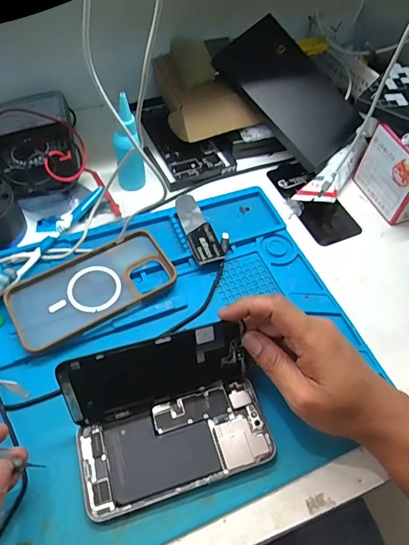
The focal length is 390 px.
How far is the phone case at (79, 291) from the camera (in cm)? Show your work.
Opposite edges: (14, 326), (164, 252)
Real size across the line of sight ≈ 17.5 cm
Size in the image = √((164 - 14)² + (326 - 252)²) = 167 px
Depth = focal length · real size / size in the image = 390 · 17.5 / 167 = 40.9 cm
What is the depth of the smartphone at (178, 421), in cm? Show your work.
Opposite edges: (77, 449), (259, 402)
Real size across the line of sight ≈ 15.2 cm
Size in the image = √((259 - 77)² + (449 - 402)²) = 188 px
Depth = focal length · real size / size in the image = 390 · 15.2 / 188 = 31.5 cm
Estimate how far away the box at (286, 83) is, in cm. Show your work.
Opposite edges: (238, 36), (341, 149)
Real size across the line of sight ≈ 20.5 cm
Size in the image = √((341 - 238)² + (149 - 36)²) = 153 px
Depth = focal length · real size / size in the image = 390 · 20.5 / 153 = 52.3 cm
